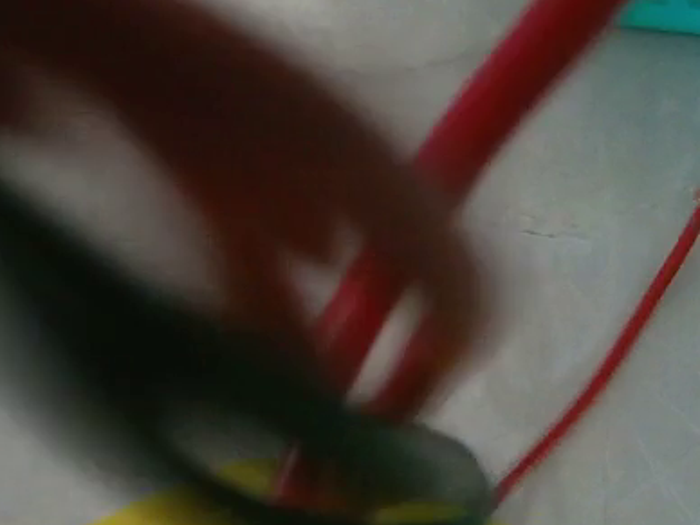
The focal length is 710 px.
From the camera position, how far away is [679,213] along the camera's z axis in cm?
17.6

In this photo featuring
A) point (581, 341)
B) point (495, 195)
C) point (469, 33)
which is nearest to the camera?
point (581, 341)

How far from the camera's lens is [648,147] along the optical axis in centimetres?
19.0

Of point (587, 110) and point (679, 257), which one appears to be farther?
point (587, 110)

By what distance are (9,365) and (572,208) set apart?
196mm

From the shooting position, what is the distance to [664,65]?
202 millimetres

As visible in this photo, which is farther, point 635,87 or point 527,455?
point 635,87

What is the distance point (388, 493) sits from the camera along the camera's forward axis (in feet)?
0.266

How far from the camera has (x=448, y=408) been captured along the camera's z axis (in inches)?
6.81

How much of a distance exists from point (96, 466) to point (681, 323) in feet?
0.525

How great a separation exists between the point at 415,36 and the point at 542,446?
154mm

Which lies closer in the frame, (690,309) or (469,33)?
(690,309)

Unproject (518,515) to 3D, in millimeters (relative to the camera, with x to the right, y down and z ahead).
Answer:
(35, 53, 154)

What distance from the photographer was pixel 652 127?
19.3cm

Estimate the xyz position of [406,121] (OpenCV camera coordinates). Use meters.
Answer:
(0.018, -0.046, 0.232)

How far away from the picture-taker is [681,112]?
19.1cm

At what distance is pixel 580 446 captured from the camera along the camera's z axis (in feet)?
0.514

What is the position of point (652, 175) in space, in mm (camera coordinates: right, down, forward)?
(76, -22, 185)

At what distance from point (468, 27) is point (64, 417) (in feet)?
0.613

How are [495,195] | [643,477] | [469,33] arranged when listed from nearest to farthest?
1. [643,477]
2. [495,195]
3. [469,33]

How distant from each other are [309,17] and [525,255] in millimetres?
155

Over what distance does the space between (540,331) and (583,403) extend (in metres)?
0.020

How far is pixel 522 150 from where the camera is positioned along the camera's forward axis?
0.206 m
